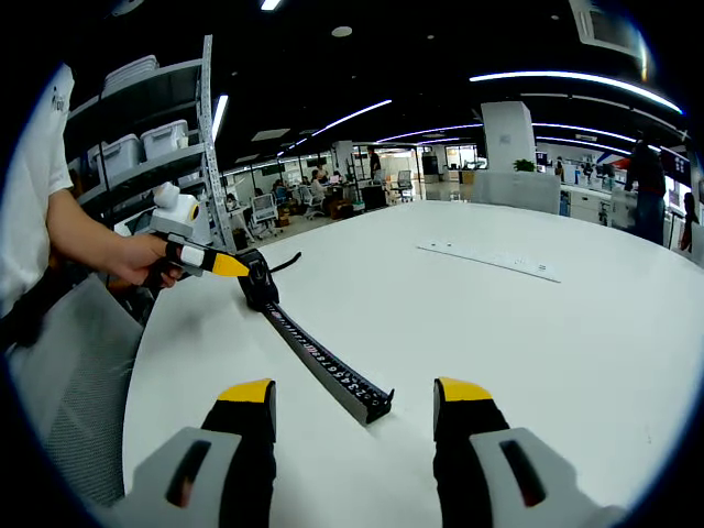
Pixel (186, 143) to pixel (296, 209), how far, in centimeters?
approx. 459.8 cm

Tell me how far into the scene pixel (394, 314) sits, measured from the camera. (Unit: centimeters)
approx. 27.4 cm

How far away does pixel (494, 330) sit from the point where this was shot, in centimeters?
approx. 21.1 cm

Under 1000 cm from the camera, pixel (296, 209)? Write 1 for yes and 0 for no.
1

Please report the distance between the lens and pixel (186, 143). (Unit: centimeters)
approx. 81.0 cm

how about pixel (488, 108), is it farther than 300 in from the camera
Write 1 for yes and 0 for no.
0

